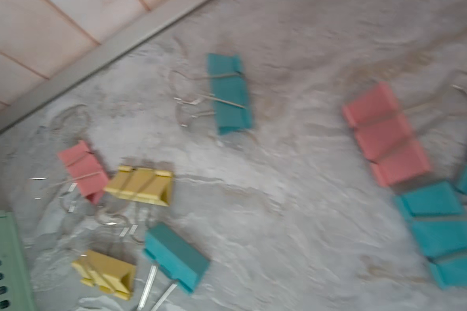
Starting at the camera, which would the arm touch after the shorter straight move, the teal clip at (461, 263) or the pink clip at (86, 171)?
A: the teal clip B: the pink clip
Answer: A: the teal clip
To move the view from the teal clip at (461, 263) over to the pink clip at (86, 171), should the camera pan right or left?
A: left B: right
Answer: A: left
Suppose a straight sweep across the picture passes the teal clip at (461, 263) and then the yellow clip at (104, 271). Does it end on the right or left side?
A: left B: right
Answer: A: left
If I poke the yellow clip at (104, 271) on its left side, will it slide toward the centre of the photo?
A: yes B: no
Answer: A: yes
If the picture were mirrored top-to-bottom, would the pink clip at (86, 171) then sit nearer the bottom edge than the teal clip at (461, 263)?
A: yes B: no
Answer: A: yes
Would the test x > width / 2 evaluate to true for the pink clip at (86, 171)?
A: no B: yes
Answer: A: no
